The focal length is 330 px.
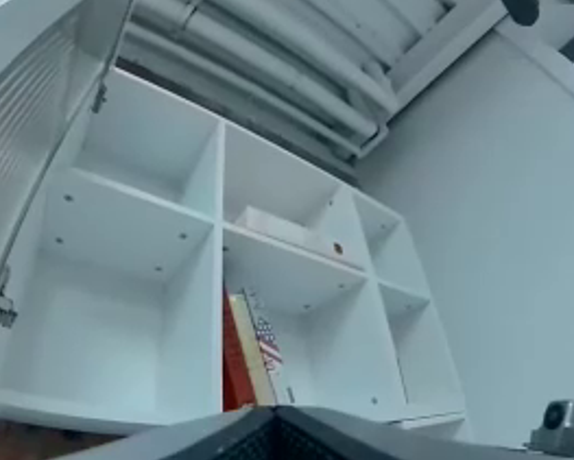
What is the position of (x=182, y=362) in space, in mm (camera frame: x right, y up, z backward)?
(-166, -213, -481)

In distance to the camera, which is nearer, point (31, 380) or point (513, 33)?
point (31, 380)

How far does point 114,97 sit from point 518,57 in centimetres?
159.7

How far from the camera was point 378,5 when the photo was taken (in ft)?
4.757

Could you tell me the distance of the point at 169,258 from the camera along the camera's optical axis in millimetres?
609

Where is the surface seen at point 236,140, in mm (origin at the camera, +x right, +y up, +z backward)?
(-122, 223, -795)

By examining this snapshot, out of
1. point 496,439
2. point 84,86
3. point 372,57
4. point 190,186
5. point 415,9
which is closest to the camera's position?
point 84,86

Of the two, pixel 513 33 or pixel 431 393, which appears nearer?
pixel 431 393

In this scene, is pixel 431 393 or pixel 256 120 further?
pixel 256 120

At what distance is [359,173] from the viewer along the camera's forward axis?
1.871m

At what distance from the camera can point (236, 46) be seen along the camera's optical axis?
3.827 feet

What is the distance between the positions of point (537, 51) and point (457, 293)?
1.101m

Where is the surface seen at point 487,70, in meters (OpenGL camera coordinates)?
(0.941, 0.749, -1.350)

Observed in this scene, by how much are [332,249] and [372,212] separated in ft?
1.240

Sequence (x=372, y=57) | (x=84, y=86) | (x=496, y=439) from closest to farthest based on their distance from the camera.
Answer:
1. (x=84, y=86)
2. (x=496, y=439)
3. (x=372, y=57)

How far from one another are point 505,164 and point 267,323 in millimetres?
1162

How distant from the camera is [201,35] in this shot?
1110 mm

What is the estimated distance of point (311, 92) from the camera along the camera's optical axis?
1358 millimetres

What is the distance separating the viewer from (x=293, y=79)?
1304mm

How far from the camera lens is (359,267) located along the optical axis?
0.767 meters

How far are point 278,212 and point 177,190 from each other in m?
0.315

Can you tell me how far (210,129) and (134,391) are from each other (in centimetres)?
59.4

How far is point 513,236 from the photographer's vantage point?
1.076 meters
